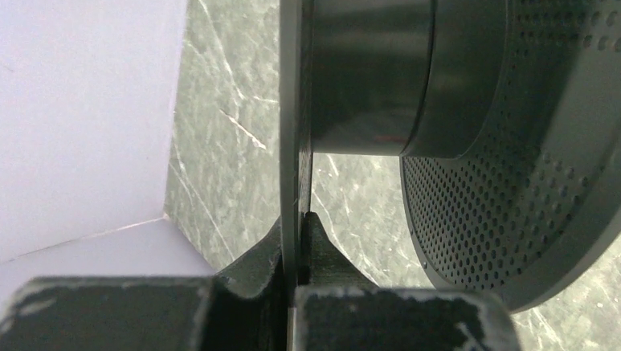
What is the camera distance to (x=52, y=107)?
475mm

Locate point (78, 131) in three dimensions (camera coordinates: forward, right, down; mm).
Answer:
(517, -345, -66)

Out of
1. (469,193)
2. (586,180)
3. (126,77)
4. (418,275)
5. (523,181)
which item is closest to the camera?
(586,180)

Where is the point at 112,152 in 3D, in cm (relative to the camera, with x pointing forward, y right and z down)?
(57.3, -32.6, -3.8)

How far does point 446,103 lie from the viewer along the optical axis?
0.12m

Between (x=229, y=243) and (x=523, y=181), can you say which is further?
(x=229, y=243)

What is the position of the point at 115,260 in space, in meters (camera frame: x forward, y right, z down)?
(0.612, -0.342, 0.149)

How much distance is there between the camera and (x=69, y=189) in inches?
21.95

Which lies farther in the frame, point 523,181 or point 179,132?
point 179,132

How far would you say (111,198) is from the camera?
62.2 centimetres

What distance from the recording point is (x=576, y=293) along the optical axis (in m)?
0.26

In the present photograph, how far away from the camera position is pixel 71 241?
0.62 m

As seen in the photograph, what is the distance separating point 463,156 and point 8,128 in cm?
55.8

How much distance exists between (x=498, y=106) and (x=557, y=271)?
0.184 feet

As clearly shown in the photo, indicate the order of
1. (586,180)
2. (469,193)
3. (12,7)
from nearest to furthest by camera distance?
(586,180), (469,193), (12,7)

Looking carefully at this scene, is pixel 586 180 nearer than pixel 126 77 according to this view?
Yes

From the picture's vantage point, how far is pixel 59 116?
1.599ft

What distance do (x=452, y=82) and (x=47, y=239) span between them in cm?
68.9

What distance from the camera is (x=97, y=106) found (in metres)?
0.52

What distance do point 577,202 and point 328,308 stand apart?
2.96 inches

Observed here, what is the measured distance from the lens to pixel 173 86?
1.889ft

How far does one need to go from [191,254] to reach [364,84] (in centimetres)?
62.7

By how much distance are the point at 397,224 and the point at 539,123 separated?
26.9 centimetres
